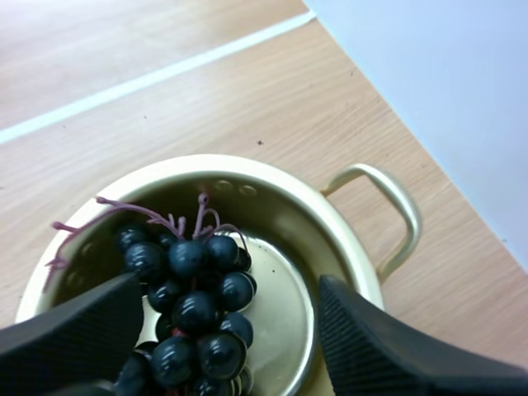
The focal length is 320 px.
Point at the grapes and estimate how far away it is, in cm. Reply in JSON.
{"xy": [194, 306], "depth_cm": 15.0}
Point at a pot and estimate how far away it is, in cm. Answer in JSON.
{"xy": [362, 281], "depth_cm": 14.6}
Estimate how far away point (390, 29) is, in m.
0.238
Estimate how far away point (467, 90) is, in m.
0.203
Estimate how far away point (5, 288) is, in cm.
21.4
